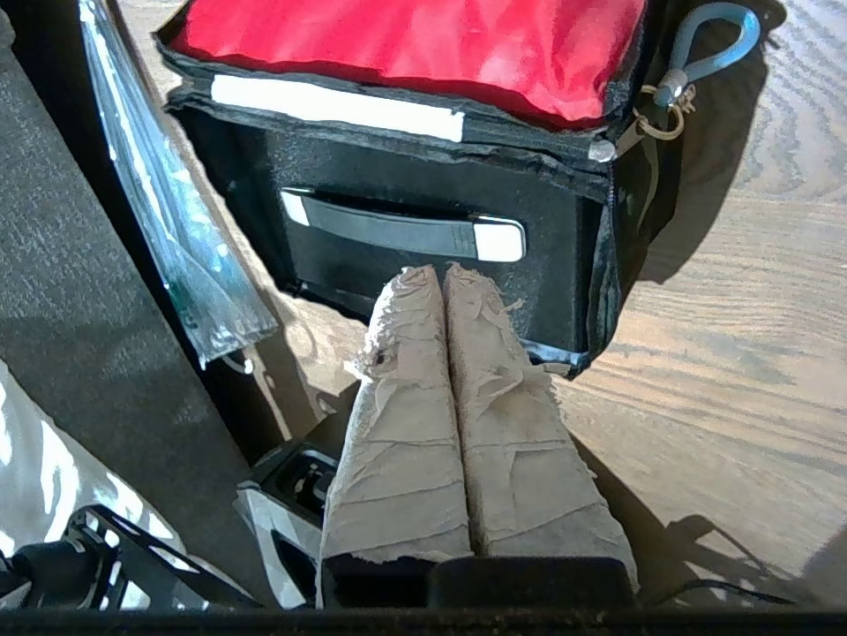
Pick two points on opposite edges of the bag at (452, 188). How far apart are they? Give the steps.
True span ≈ 33.0 cm
Opposite edges: (215, 188), (677, 188)
Apparent span = 677 - 215 = 462 px
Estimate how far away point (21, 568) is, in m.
0.648
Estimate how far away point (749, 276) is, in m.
0.418
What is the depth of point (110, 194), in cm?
78.2
